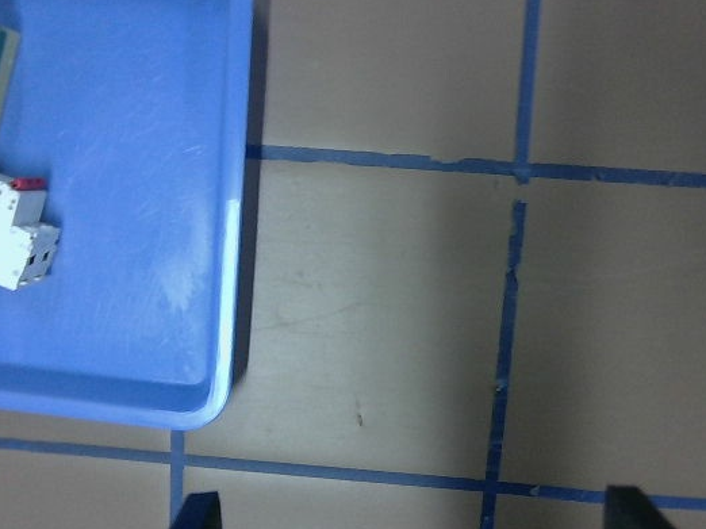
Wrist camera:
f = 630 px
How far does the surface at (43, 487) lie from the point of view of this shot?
49.0 cm
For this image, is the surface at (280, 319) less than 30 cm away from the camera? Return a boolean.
False
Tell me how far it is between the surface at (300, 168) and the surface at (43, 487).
32.2 cm
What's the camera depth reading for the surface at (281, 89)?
43.5 cm
